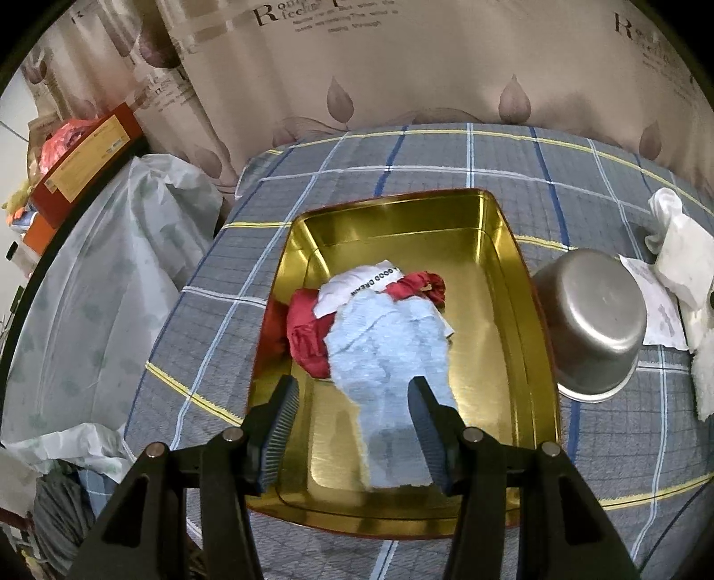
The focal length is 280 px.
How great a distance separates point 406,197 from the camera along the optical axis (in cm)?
21.6

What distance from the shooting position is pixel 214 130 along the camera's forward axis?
37.2 centimetres

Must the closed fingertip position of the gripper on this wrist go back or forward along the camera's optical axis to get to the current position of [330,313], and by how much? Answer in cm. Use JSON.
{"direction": "forward", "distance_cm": 5.3}

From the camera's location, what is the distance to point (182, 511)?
5.1cm

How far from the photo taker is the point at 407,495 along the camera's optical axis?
0.141 meters

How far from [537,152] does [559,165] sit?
0.039 metres

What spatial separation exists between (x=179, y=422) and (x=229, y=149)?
452 mm

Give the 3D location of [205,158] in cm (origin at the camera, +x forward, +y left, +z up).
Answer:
(42.1, 28.5, 29.0)

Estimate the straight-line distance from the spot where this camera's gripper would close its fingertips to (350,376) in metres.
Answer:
0.018

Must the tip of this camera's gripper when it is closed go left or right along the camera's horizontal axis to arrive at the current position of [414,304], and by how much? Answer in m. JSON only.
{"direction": "right", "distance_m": 0.036}

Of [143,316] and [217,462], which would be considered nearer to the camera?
[217,462]

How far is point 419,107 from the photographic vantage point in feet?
1.125

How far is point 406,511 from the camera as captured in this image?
0.443 feet

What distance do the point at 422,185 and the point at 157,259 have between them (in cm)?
63.8

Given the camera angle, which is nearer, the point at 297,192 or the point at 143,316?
the point at 297,192

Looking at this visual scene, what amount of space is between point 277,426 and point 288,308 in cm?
13.1

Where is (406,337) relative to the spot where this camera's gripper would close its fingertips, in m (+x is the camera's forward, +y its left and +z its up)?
(0.011, -0.029, 0.019)

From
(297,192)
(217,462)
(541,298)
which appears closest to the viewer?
(217,462)

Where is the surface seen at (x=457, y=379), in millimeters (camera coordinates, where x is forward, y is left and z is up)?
(174, -73, -50)

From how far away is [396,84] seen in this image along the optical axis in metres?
0.316

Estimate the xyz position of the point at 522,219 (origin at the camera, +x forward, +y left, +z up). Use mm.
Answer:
(224, -170, 88)

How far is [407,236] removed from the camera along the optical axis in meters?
0.249

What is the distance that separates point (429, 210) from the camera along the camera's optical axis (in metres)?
0.221

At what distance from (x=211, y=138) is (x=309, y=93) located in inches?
7.67

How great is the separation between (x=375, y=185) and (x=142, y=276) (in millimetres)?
617

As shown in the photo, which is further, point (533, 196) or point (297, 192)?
point (297, 192)

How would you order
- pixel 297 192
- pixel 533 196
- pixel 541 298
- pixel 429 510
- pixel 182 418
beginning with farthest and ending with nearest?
1. pixel 297 192
2. pixel 533 196
3. pixel 182 418
4. pixel 541 298
5. pixel 429 510
